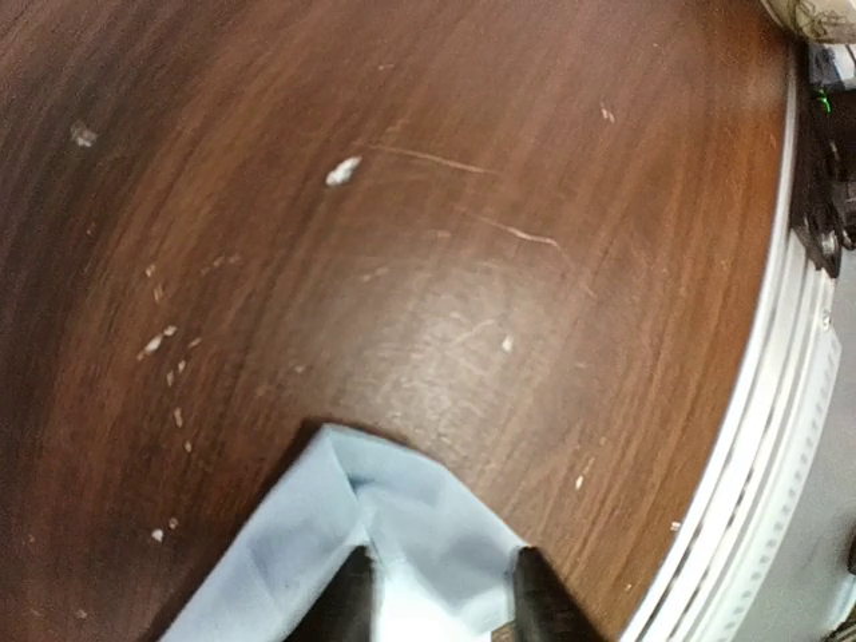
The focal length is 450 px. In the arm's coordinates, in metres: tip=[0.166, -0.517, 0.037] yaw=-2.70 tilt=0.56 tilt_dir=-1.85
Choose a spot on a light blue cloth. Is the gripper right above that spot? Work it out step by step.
Light blue cloth: at (360, 535)
Going straight down, the gripper lands at: (414, 531)
Gap right in the image: about -0.014 m
Gap up in the image: about 0.000 m
Image right, in the arm's axes = (cos(yaw), sin(yaw)) = (cos(-2.70), sin(-2.70)) = (-0.904, -0.427)
Image up, in the arm's axes = (-sin(yaw), cos(yaw)) = (0.427, -0.904)
Move = gap right * image right + gap up * image up = -0.014 * (-0.904, -0.427) + 0.000 * (0.427, -0.904) = (0.013, 0.006) m
Target = tip + move = (0.166, -0.517) + (0.013, 0.006) = (0.179, -0.511) m
Distance to move = sqrt(0.013^2 + 0.006^2) = 0.014 m
Lined up (within 0.02 m)? 0.014 < 0.02, so yes
